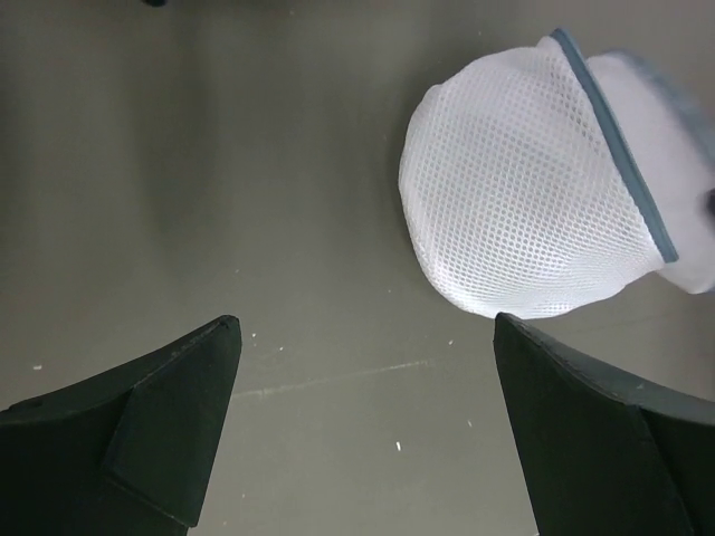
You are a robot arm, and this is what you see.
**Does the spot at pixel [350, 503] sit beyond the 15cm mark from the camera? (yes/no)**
Yes

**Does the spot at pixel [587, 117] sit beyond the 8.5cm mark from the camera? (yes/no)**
Yes

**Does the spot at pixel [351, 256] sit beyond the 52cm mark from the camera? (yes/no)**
No

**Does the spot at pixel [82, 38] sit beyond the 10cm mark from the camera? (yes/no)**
Yes

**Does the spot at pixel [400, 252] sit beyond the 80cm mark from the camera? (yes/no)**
No

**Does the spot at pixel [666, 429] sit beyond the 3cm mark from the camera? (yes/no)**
Yes

